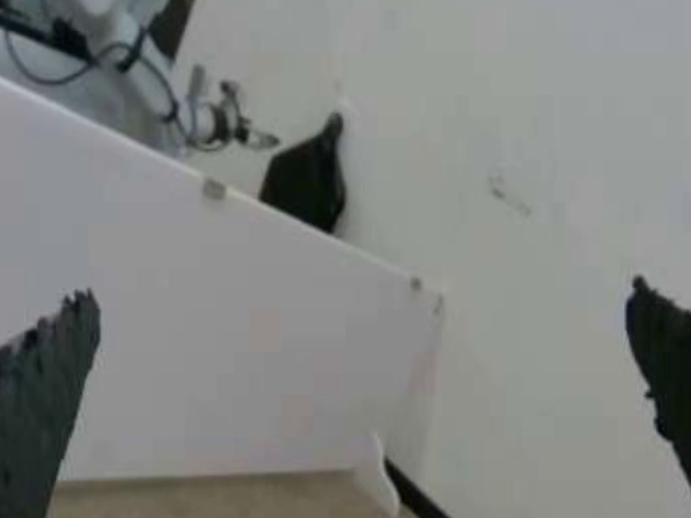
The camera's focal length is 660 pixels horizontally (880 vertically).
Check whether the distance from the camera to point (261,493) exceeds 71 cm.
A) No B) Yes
B
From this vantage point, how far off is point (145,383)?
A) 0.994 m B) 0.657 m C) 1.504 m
A
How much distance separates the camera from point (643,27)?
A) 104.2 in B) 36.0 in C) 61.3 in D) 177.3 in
C
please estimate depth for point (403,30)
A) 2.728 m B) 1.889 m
B
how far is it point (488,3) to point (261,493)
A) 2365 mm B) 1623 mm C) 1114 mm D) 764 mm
C
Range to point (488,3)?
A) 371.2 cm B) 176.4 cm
B
